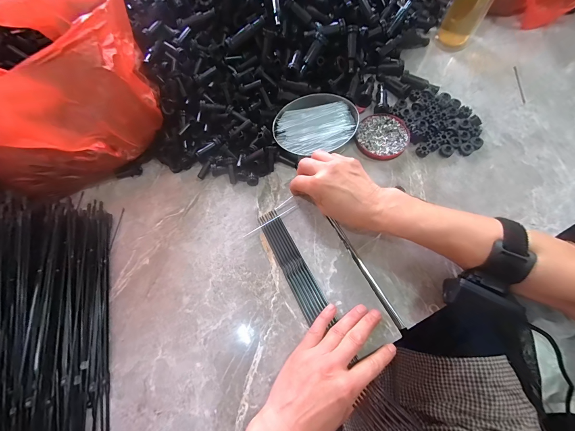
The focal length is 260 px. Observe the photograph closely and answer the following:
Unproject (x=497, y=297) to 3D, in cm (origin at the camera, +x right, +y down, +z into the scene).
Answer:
(21.8, 8.5, 26.9)

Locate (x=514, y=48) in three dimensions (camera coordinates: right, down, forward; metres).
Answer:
(0.409, -0.300, 0.467)

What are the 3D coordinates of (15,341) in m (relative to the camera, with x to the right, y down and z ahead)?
(-0.301, 0.139, 0.286)

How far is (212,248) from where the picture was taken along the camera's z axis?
365mm

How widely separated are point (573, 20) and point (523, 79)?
189mm

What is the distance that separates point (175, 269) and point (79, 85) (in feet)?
0.817

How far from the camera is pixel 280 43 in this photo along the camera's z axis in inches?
16.32

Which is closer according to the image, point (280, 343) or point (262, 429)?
point (262, 429)

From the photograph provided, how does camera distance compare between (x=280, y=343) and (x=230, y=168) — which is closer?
(x=280, y=343)

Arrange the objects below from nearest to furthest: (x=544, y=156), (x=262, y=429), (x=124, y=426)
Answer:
(x=262, y=429) → (x=124, y=426) → (x=544, y=156)

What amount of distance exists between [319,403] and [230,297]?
6.15 inches

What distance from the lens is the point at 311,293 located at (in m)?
0.337

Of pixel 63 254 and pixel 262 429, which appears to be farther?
pixel 63 254

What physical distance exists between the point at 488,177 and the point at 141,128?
1.692 feet

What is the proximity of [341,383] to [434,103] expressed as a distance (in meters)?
0.431

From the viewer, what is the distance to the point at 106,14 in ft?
1.064

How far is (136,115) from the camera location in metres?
0.363

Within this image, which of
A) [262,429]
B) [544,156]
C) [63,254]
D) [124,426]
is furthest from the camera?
[544,156]

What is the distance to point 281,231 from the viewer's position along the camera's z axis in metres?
0.368

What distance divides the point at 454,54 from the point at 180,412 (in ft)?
2.293

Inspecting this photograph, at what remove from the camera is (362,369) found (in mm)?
273

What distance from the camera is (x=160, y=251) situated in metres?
0.364

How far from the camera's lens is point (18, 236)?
32.2 cm
